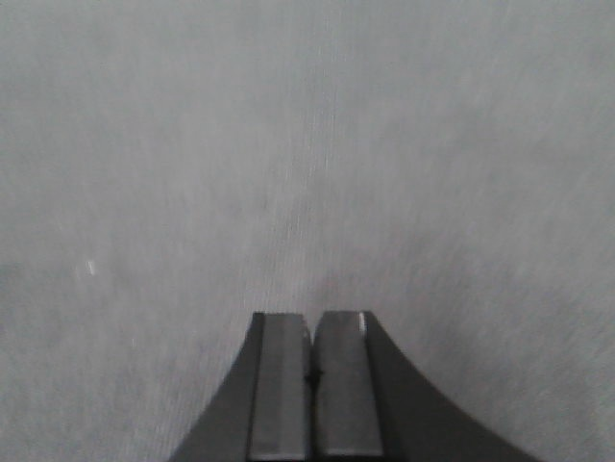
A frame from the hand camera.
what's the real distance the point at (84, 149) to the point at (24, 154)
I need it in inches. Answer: around 1.6 in
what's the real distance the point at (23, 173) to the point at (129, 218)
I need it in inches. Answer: around 3.4 in
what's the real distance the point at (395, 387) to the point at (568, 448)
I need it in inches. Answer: around 5.8 in
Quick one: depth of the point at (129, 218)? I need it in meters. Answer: around 0.275 m
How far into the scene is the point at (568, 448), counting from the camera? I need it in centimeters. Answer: around 18.5 cm
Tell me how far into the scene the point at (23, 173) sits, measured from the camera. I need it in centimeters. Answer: around 30.5 cm
